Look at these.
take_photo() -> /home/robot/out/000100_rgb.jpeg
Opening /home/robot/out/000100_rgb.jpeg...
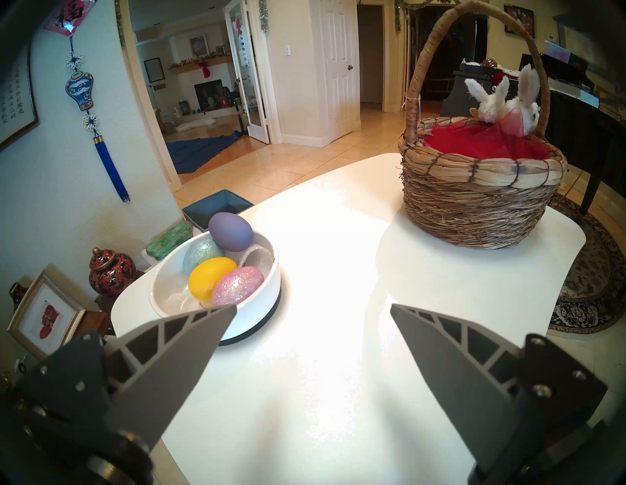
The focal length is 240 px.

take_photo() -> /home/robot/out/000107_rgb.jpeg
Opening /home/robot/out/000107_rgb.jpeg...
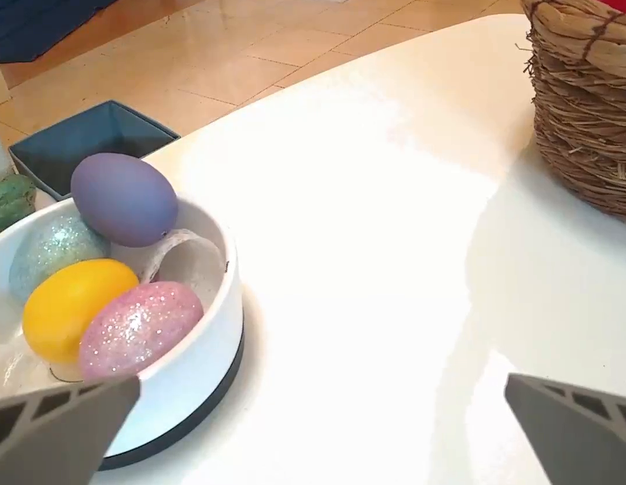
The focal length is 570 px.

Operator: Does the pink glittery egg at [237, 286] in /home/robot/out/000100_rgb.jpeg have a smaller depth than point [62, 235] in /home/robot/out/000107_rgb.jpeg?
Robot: Yes.
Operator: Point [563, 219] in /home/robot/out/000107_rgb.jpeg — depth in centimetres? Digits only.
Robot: 32.3
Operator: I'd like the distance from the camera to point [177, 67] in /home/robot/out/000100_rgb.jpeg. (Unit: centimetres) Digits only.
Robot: 448.7
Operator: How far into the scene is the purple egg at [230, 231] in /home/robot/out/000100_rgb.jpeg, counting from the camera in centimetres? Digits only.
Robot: 25.1
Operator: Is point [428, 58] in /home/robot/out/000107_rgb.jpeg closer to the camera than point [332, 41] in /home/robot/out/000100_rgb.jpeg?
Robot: Yes.
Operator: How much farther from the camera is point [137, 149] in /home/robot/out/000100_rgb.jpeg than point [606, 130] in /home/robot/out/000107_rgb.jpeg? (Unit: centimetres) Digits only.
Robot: 78.3
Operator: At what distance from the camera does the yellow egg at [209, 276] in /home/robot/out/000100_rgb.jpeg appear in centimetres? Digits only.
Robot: 23.2
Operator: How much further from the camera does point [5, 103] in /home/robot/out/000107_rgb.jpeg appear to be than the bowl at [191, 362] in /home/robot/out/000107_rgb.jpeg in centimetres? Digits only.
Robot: 230.8
